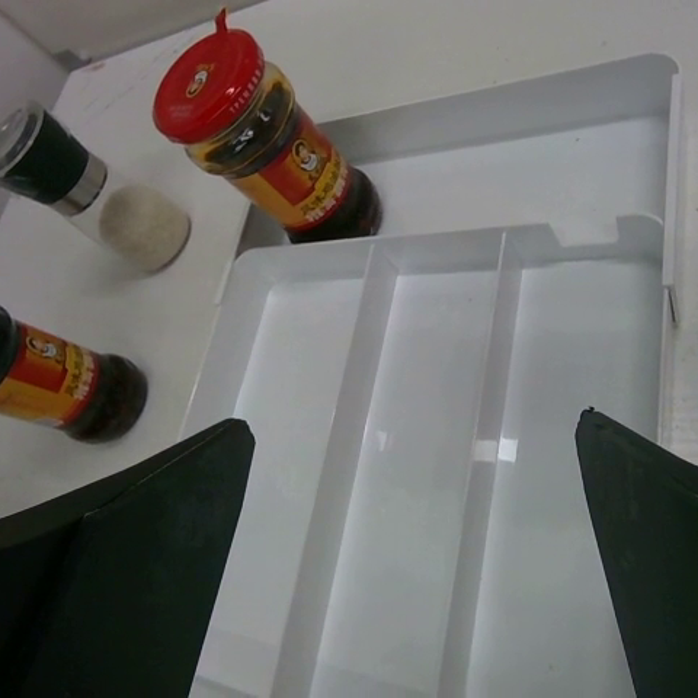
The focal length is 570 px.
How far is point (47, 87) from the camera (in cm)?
74.7
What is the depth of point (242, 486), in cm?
14.2
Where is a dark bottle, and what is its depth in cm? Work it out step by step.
Location: (26, 374)
Opposite edges: (32, 420), (58, 337)
Apparent span = √((58 - 32)² + (420 - 337)²) = 87 px
Physical span ≈ 5.5 cm
Depth = focal length · physical span / apparent span = 570 · 5.5 / 87 = 36.0 cm
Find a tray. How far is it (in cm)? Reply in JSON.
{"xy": [410, 371], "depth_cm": 32.7}
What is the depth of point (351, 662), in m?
0.281
